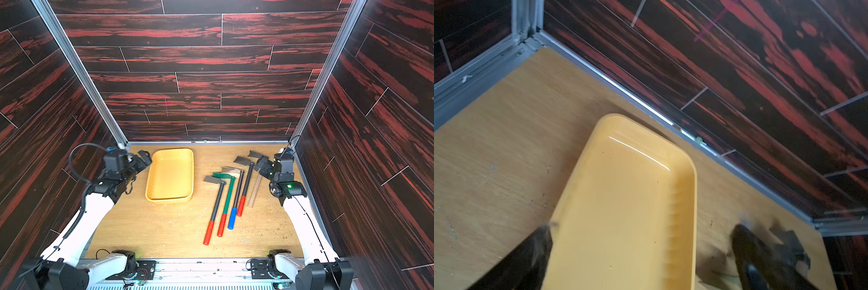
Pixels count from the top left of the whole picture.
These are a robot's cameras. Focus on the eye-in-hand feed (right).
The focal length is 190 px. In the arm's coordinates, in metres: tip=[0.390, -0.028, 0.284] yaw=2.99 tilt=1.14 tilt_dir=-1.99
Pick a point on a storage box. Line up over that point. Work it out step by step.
Storage box: pixel (693, 182)
Spot straight below the gripper: (550, 254)
Error right in the image ≈ 0.256 m
Error up in the image ≈ 0.128 m
Image right, in the arm's axes = (cos(yaw), sin(yaw)) = (cos(2.99), sin(2.99)) = (-0.989, 0.151)
Image up, in the arm's axes = (-sin(yaw), cos(yaw)) = (-0.151, -0.989)
Move = error right × image right + error up × image up = 0.256 × (-0.989, 0.151) + 0.128 × (-0.151, -0.989) = (-0.273, -0.088) m
New position = tip + move = (0.390, -0.028) + (-0.273, -0.088) = (0.117, -0.116) m
Distance to move = √((-0.273)² + (-0.088)²) = 0.287 m
Lined up to begin with (within 0.02 m)? 0.287 ≥ 0.02, so no
